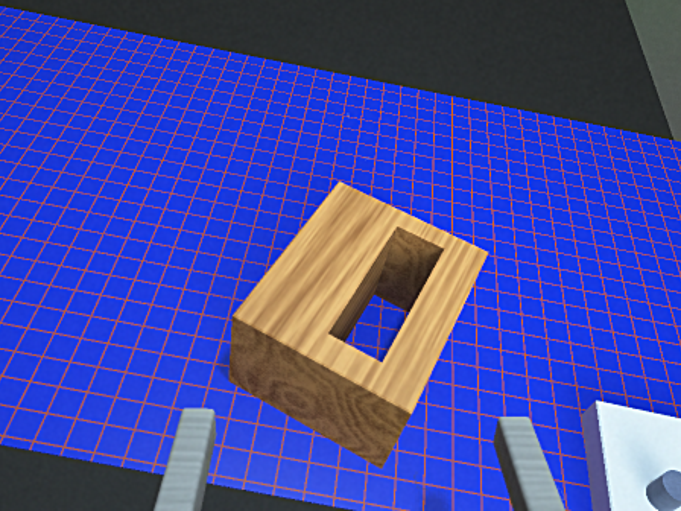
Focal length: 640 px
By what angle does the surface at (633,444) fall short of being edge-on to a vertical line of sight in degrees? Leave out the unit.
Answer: 90
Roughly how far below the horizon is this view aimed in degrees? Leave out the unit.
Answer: 50
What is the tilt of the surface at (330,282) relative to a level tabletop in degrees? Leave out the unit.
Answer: 0
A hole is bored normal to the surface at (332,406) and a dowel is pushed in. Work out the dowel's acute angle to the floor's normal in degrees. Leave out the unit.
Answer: 90
